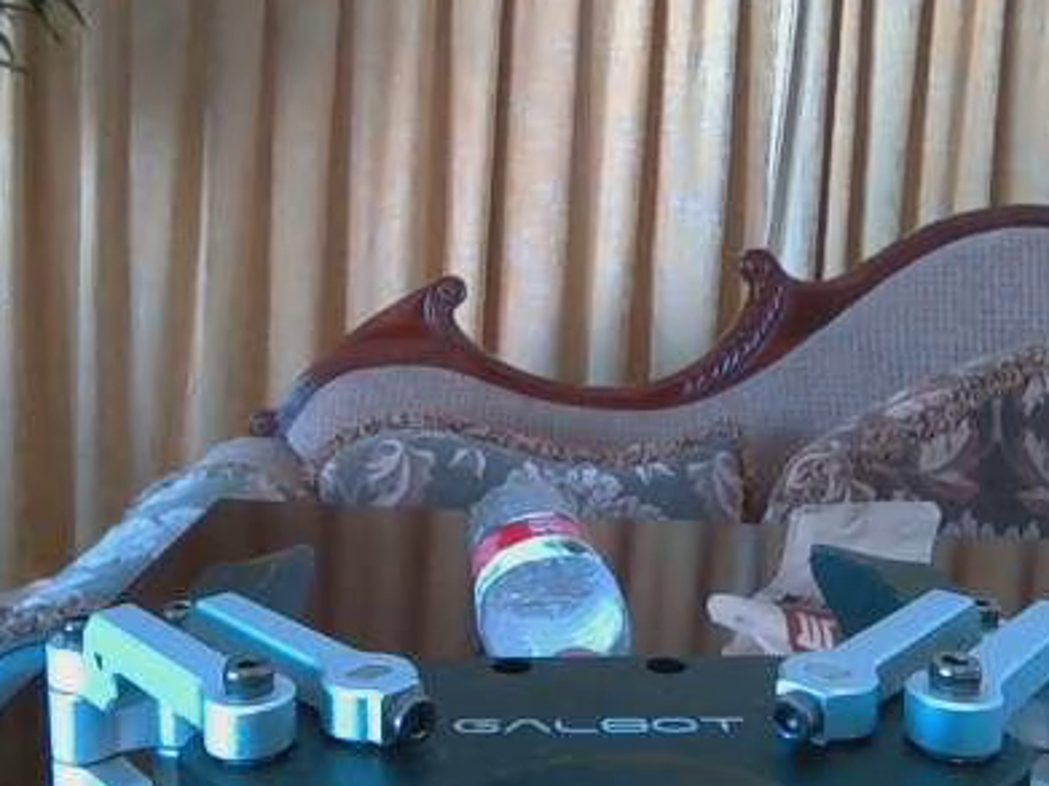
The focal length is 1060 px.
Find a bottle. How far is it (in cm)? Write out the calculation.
Pixel: (543, 580)
Edges: (470, 570), (604, 561)
Size in the image = sqrt((604 - 470)^2 + (570 - 561)^2) = 134 px
True size ≈ 6.4 cm
Depth = focal length * true size / size in the image = 1060 * 6.4 / 134 = 50.6 cm
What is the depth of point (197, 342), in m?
2.476
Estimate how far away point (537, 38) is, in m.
2.372
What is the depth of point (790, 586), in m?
0.484
